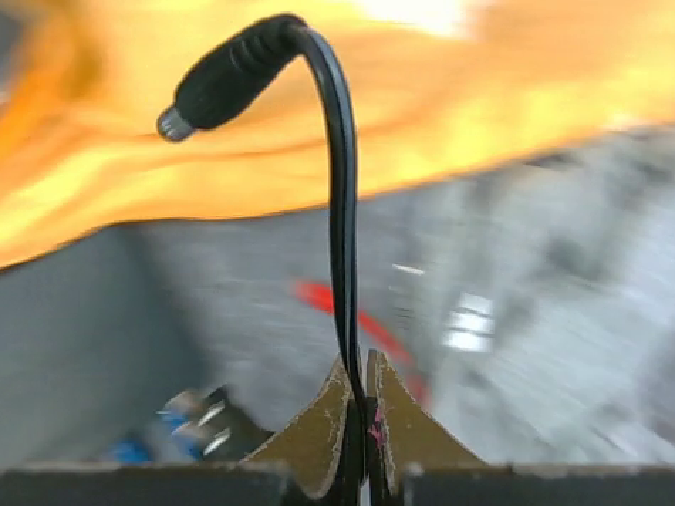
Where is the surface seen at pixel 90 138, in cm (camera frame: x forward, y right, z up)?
(29.8, -12.7, 5.9)

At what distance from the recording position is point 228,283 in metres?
0.335

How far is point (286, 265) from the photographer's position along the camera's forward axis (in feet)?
1.134

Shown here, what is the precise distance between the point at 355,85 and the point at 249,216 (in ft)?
0.320

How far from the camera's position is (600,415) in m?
0.366

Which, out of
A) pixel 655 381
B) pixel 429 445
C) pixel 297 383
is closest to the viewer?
pixel 429 445

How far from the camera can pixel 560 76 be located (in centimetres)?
38.3

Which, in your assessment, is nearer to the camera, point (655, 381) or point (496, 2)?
point (496, 2)

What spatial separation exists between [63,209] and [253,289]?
11.0 cm

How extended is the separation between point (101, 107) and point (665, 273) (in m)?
0.349

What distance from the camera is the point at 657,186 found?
0.349m

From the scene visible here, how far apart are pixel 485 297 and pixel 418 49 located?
0.514ft

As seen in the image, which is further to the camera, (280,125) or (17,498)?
(280,125)

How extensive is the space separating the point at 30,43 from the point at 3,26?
1.6cm

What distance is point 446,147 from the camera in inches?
14.61

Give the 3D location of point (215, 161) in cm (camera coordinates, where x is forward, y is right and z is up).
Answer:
(32.5, -6.9, 5.2)

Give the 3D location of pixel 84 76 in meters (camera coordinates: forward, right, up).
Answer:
(0.288, -0.125, 0.087)

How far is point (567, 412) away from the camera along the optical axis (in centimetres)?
35.6

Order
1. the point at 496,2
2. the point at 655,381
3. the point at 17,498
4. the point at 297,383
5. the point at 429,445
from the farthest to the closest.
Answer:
the point at 655,381 > the point at 297,383 > the point at 496,2 > the point at 429,445 > the point at 17,498

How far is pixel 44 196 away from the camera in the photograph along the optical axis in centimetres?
29.6

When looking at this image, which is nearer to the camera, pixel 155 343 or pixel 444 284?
pixel 155 343

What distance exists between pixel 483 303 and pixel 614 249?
87 mm

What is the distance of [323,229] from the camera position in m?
0.353
